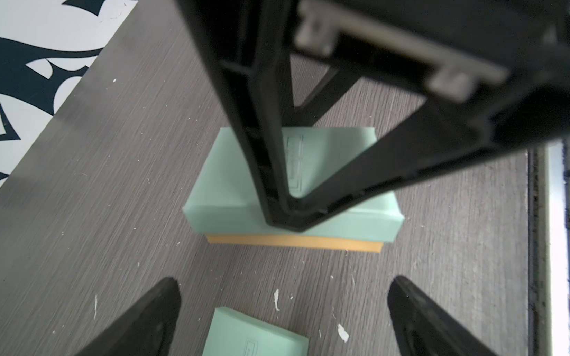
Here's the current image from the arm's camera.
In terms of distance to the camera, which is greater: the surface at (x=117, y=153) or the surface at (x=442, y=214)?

The surface at (x=117, y=153).

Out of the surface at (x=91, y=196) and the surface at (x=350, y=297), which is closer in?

The surface at (x=350, y=297), it seems.

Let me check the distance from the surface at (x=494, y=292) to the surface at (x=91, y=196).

Looks like 46.2 cm.

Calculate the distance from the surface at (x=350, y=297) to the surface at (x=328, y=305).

~2.0 cm

